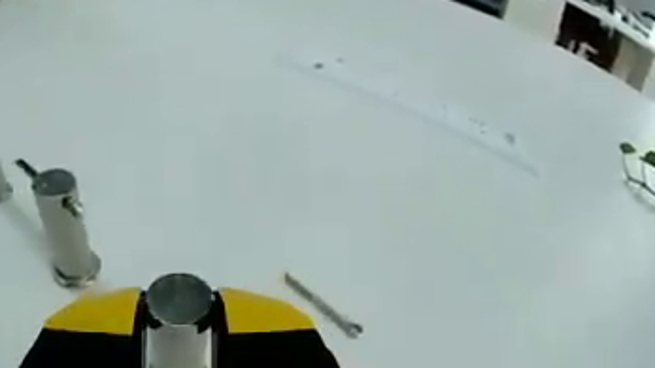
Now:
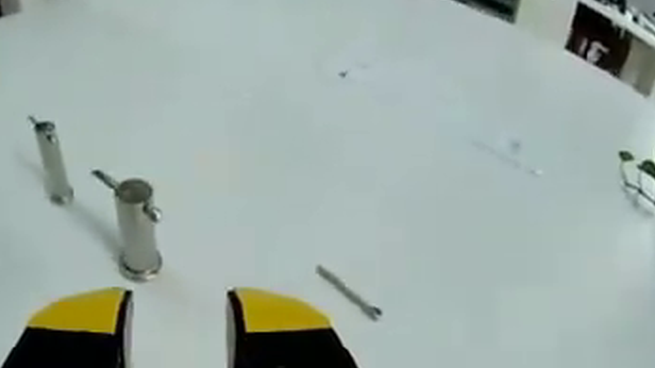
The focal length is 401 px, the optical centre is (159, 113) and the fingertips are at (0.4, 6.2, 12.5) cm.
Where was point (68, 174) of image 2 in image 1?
[3, 168]
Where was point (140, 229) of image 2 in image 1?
[68, 228]
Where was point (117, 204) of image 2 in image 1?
[37, 197]
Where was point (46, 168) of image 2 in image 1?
out of view
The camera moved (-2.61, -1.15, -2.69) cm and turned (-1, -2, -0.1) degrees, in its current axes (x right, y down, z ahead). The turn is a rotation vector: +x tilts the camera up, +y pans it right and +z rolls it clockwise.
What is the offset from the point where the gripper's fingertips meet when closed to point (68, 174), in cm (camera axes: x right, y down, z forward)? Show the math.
Same point in image 1: (3, 168)
Lens distortion: too large to triangulate
Estimated depth ≈ 29.9 cm
Right of the camera ≈ -6.9 cm
Down from the camera ≈ 4.7 cm
From the fingertips = (right, down, depth) - fingertips = (-6.9, 4.7, 29.9) - (0.4, 6.2, 12.5) = (-7.3, -1.5, 17.4) cm
Would the fingertips close on that exact spot? no
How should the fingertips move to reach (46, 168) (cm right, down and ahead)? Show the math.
Same point in image 1: out of view, so can't triangulate
Estimated depth ≈ 25.7 cm
Right of the camera ≈ -7.5 cm
Down from the camera ≈ 3.7 cm
From the fingertips = (right, down, depth) - fingertips = (-7.5, 3.7, 25.7) - (0.4, 6.2, 12.5) = (-7.9, -2.5, 13.2) cm
Would the fingertips close on that exact spot? no
